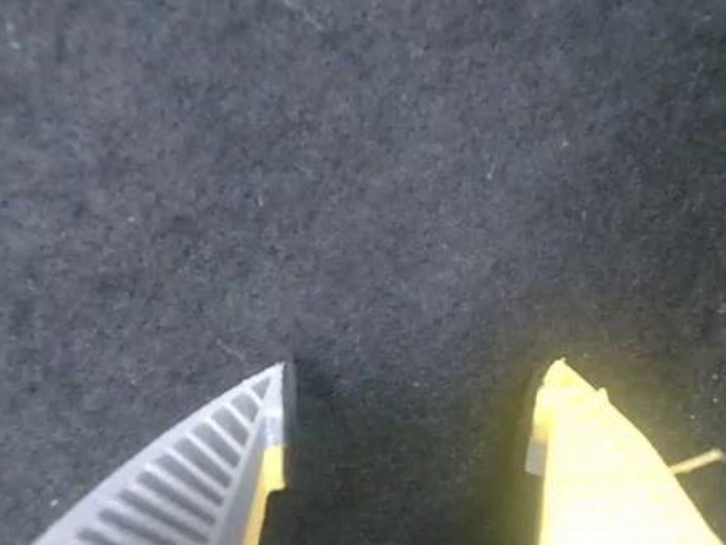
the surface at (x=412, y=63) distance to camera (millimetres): 119
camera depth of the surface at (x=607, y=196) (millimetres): 125
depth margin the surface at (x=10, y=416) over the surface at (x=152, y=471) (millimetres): 28
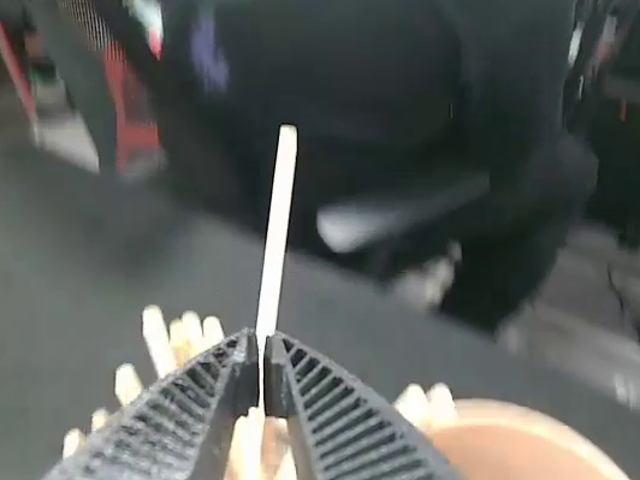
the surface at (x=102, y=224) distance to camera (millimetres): 488
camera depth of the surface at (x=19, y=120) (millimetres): 1958
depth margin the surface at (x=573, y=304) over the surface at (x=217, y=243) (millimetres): 869
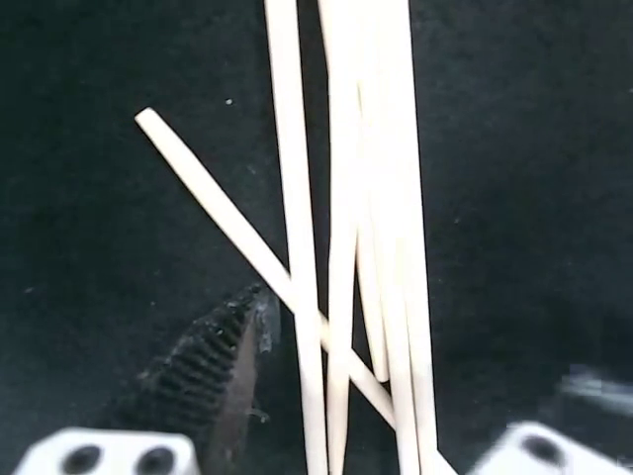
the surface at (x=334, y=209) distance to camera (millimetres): 103
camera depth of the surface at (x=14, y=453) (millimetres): 130
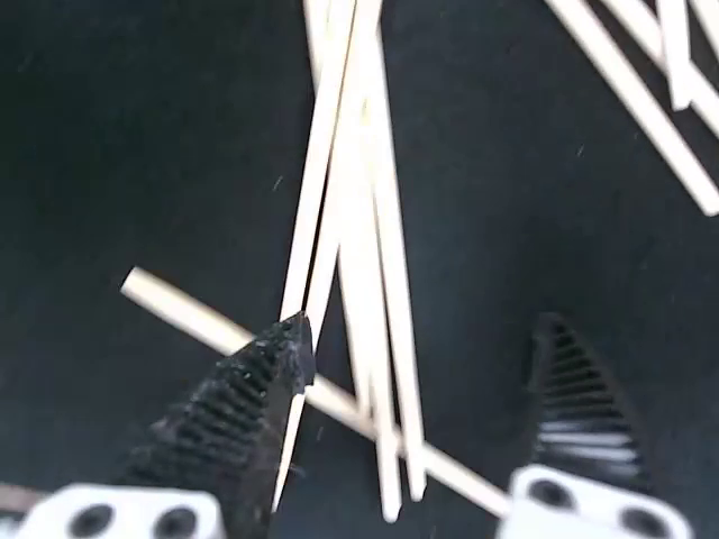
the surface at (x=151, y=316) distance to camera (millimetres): 162
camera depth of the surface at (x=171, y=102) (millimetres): 143
